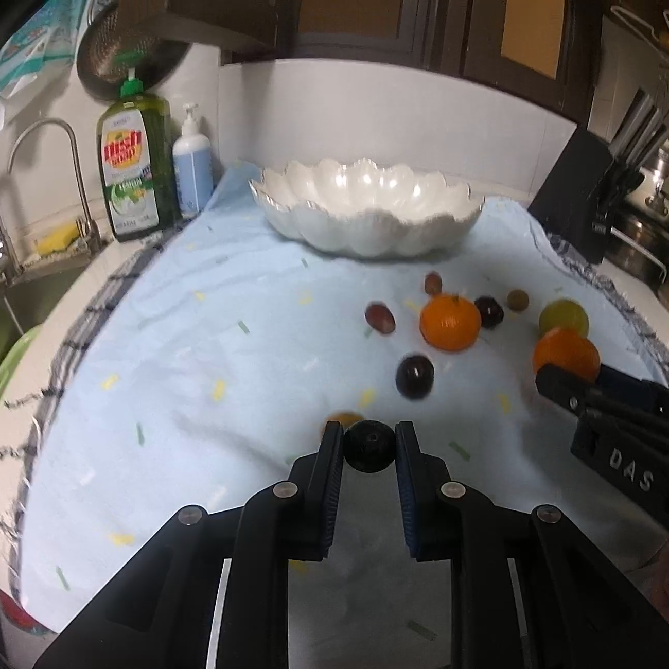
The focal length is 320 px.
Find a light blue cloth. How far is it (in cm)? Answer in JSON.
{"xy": [177, 361], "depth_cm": 19.9}
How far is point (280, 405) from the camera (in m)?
0.185
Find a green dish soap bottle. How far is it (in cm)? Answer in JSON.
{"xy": [133, 165], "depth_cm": 28.5}
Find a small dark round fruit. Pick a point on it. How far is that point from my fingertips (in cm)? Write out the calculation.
Where the fingertips would meet: pixel (367, 431), depth: about 13.1 cm
Small dark round fruit: pixel (371, 453), depth: about 11.2 cm
Forward = object depth - fingertip depth = 11.2 - 13.1 = -1.9 cm
Right of the fingertips: about 0.1 cm
Down from the fingertips: about 0.3 cm
Total distance = sqrt(forward^2 + right^2 + down^2) = sqrt((-1.9)^2 + 0.1^2 + 0.3^2) = 1.9 cm
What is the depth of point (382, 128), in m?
0.430
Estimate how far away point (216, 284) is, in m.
0.272
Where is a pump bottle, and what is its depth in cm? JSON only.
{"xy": [192, 165], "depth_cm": 34.7}
